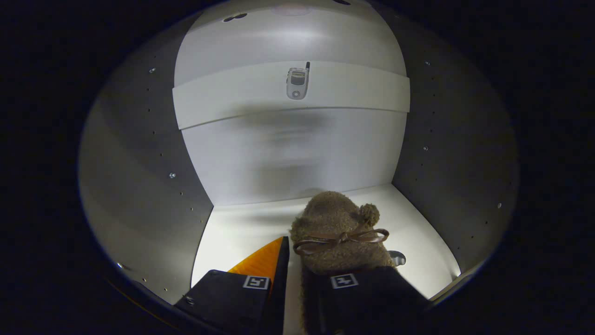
Not the pixel distance, the real one: how far is the round dark cutout at (397, 257) from the white bottom panel at (241, 232), in m? Use a full sentence. -> In the real scene, the round dark cutout at (397, 257) and the white bottom panel at (241, 232) are separated by 0.205 m, point to point.
I'd like the distance from the camera to the white bottom panel at (241, 232). Report lengths in m. Use a full sentence. -> Measured from the camera, the white bottom panel at (241, 232) is 0.186 m away.
Length of the straight line joining the spot at pixel (267, 131) and the spot at pixel (310, 140), in m? Use a full sentence. -> Measured in 3D, the distance from the spot at pixel (267, 131) to the spot at pixel (310, 140) is 0.055 m.
Depth reading at the round dark cutout at (397, 257), in m? Use a full sentence. -> Seen from the camera, the round dark cutout at (397, 257) lies at a depth of 0.124 m.
Please tell me the depth of the spot at pixel (310, 140) as seen from the camera. Report lengths in m. Use a full sentence. -> The distance between the lens and the spot at pixel (310, 140) is 0.188 m.
Give me the depth of the spot at pixel (269, 184). Report lengths in m. Use a full sentence. -> The depth at the spot at pixel (269, 184) is 0.218 m.
Can you estimate how far the spot at pixel (283, 213) is from the spot at pixel (269, 184), in m? Reply in plain English. -> Straight-line distance, the spot at pixel (269, 184) to the spot at pixel (283, 213): 0.055 m.
Not the pixel distance, the real one: how far is the spot at pixel (189, 173) from the spot at pixel (426, 186), in m? Use a full sentence. -> The straight-line distance between the spot at pixel (189, 173) and the spot at pixel (426, 186) is 0.348 m.
